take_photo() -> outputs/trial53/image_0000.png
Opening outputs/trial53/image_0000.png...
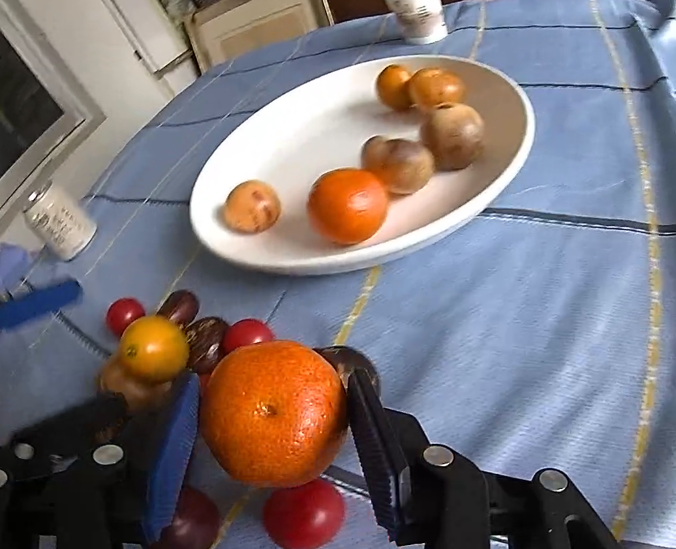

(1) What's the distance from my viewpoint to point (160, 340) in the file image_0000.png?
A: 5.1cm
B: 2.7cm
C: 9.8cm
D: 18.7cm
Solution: D: 18.7cm
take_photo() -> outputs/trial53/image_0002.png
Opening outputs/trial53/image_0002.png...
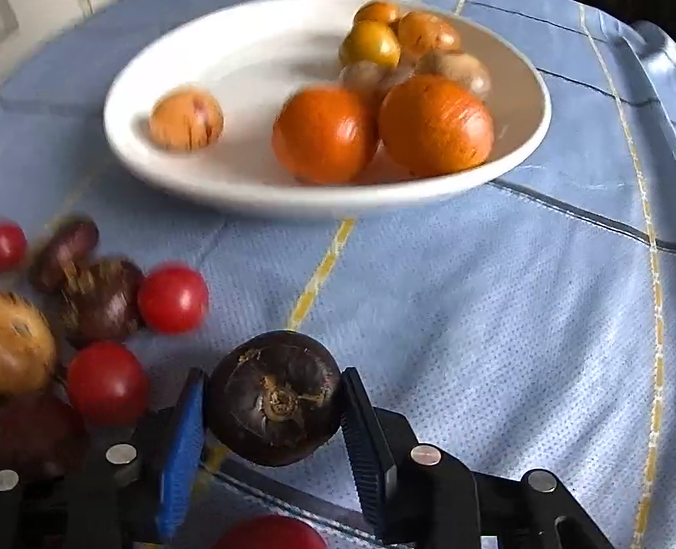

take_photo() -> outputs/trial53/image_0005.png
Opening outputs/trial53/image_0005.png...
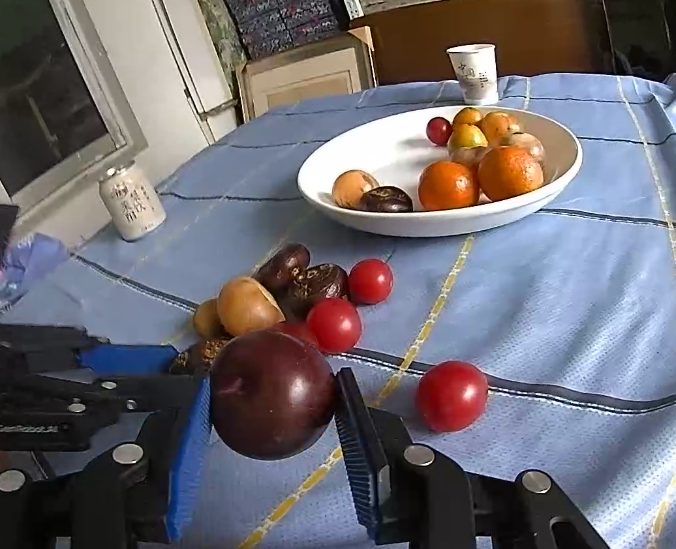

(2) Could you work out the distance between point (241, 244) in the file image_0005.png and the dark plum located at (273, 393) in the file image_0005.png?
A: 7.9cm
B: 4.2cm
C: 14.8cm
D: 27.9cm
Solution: D: 27.9cm
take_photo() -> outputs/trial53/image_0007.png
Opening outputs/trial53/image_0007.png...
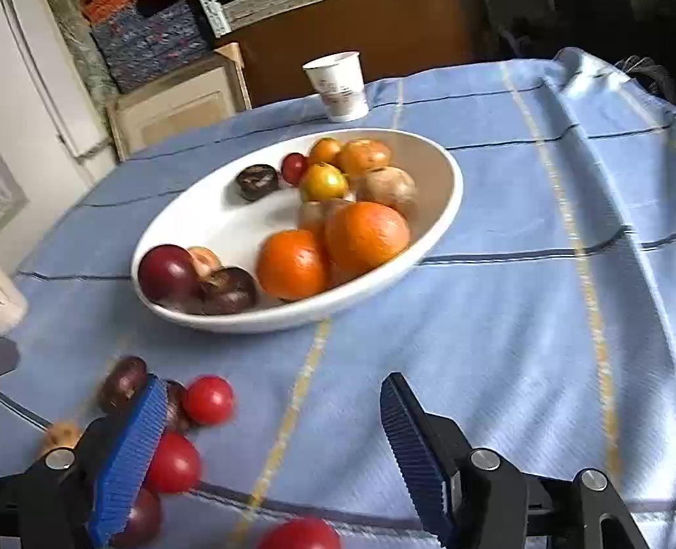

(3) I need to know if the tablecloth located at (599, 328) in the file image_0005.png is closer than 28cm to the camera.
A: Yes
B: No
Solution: A: Yes
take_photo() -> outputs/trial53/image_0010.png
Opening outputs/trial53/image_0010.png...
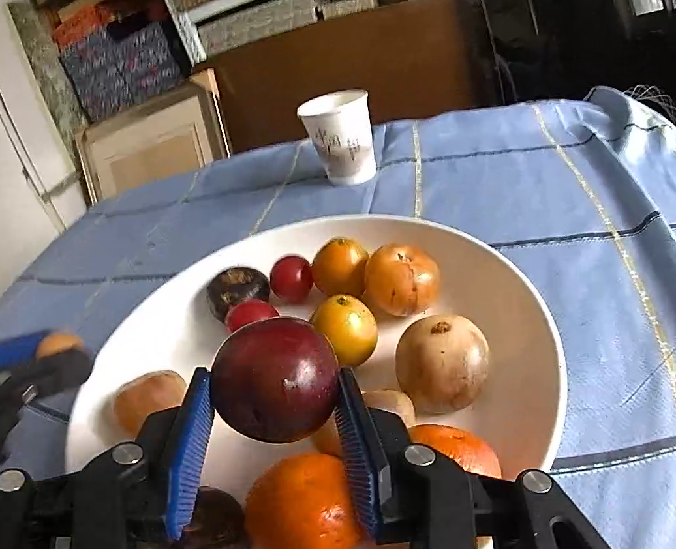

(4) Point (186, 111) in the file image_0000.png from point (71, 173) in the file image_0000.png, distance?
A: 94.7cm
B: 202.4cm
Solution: A: 94.7cm
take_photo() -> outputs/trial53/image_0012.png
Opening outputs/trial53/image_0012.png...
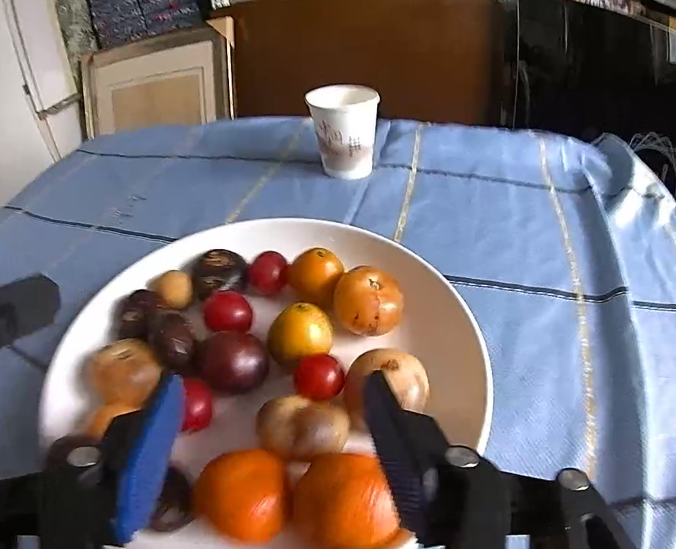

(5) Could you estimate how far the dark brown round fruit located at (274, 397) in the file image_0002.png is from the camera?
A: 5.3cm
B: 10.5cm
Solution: B: 10.5cm
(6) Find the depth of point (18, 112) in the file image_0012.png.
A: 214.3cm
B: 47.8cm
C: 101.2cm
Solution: C: 101.2cm
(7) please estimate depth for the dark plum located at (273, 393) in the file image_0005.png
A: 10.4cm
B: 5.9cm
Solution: A: 10.4cm
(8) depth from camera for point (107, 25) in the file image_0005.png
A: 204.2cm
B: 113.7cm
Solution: B: 113.7cm
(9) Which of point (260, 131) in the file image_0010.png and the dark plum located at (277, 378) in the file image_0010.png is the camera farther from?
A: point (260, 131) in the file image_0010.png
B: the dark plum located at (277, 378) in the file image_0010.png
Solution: A: point (260, 131) in the file image_0010.png
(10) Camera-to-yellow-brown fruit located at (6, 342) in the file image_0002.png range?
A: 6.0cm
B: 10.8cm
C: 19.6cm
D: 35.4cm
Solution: B: 10.8cm
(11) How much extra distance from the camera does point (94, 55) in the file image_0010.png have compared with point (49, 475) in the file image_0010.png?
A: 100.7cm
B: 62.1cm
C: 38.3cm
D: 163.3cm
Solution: A: 100.7cm
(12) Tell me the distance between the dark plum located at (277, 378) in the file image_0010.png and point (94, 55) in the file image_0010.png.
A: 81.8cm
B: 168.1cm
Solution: B: 168.1cm
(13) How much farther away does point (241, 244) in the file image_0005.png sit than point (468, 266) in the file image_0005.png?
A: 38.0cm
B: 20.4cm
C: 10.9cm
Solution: C: 10.9cm
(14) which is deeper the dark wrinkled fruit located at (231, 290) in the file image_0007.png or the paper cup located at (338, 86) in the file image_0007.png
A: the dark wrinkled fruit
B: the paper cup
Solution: B: the paper cup
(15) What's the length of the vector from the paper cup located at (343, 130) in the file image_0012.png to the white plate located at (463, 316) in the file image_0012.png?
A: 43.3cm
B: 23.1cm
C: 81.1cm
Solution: B: 23.1cm
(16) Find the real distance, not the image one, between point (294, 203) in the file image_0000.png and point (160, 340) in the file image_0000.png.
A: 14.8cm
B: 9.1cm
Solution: A: 14.8cm
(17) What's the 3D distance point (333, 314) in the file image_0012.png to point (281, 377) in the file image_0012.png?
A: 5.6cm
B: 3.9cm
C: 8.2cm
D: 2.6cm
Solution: A: 5.6cm
